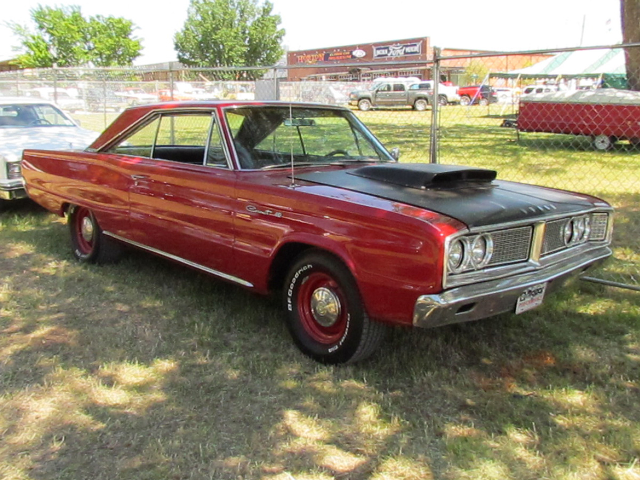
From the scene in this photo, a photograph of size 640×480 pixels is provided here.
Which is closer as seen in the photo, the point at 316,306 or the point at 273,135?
the point at 316,306

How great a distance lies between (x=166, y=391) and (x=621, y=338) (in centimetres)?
296

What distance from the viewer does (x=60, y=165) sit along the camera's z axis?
5625 millimetres

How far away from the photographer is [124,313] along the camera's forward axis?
449 centimetres

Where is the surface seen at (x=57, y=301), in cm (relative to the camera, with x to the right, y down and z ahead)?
(-206, 48, 471)

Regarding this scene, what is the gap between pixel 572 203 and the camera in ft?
12.3

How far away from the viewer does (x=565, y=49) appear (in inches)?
185

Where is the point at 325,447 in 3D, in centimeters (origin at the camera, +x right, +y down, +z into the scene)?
(3, 98, 283)

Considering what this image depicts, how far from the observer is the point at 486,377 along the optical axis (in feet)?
11.5

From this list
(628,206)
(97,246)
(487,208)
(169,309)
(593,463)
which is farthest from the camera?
(628,206)

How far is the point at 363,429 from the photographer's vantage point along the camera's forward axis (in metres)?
2.97

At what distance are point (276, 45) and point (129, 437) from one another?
210 feet

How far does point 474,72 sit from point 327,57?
25.0 m

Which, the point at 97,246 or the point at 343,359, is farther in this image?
the point at 97,246

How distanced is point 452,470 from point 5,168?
20.8 ft

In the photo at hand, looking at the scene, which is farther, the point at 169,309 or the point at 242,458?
the point at 169,309

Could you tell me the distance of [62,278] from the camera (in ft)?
17.1

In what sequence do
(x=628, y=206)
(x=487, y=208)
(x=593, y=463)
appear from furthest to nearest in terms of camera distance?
(x=628, y=206) → (x=487, y=208) → (x=593, y=463)

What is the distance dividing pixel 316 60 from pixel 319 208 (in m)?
50.0

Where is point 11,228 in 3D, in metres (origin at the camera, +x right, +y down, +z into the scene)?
(-3.60, -0.13, 6.97)

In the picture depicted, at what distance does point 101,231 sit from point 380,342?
3.06 m

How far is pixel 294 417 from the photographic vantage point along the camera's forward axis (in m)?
3.08

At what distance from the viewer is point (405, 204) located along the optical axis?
3.26 meters
